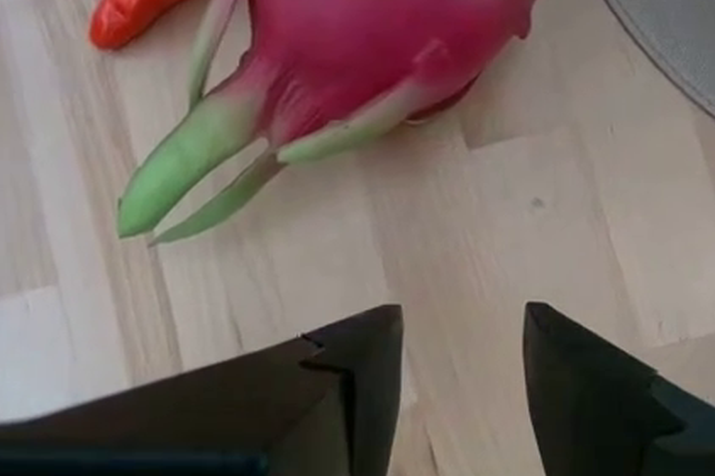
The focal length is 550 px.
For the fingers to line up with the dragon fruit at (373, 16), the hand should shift 2.1 cm left.
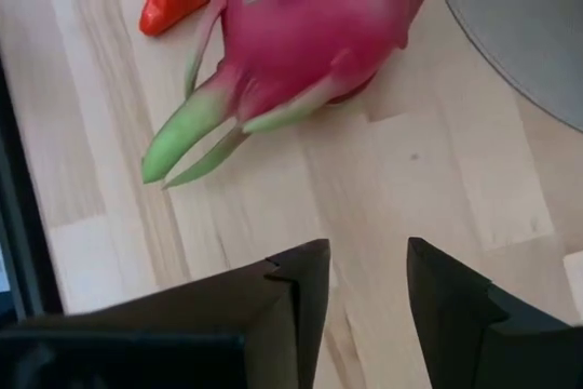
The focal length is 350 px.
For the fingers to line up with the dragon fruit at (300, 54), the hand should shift 2.5 cm left.
